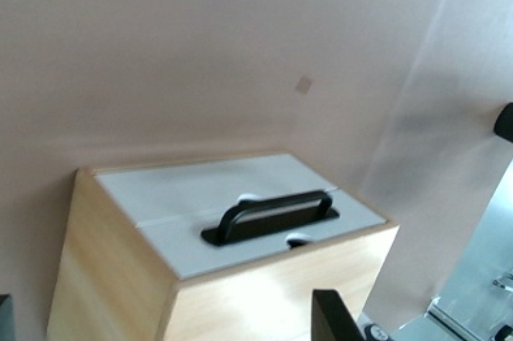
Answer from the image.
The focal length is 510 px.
**Question:** Side offset from my fingertips to the handle seen at <242, 208>, in cm? Leave out the unit. Positive means right.
**Answer:** 5.7

**Question:** Please report the distance between the lens and the handle seen at <242, 208>. Report lengths in cm. Leave out the unit.
**Answer:** 52.1

